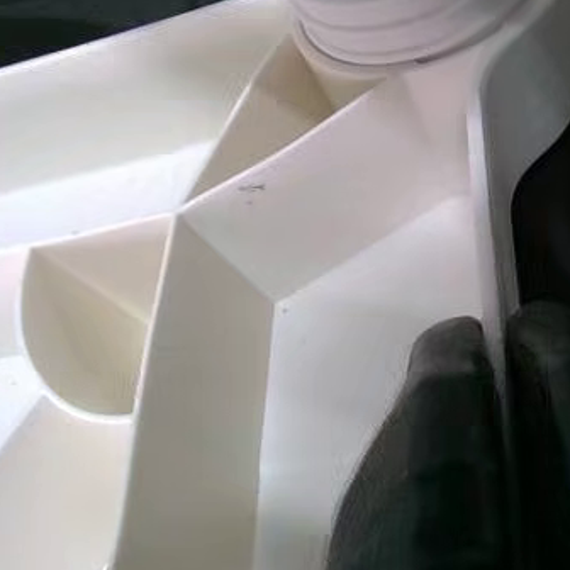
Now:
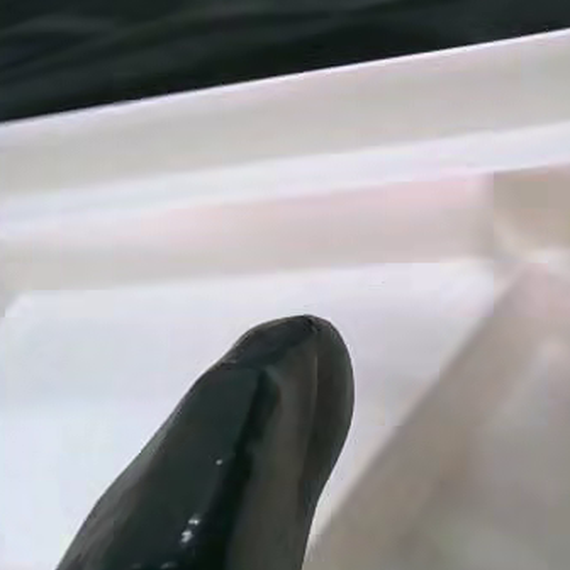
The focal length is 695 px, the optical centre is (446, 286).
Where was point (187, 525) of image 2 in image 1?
on the gripper
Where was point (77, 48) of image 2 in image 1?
out of view
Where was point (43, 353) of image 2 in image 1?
out of view
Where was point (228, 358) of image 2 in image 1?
on the gripper
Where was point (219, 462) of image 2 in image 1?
on the gripper
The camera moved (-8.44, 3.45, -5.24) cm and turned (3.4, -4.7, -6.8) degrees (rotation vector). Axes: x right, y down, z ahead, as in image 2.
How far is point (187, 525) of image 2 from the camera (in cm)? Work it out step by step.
Same point in image 1: it moves with the camera, so can't triangulate
Depth by eye: about 5.7 cm
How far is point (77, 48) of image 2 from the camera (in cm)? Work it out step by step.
Same point in image 1: out of view, so can't triangulate
Depth by eye: about 26.4 cm
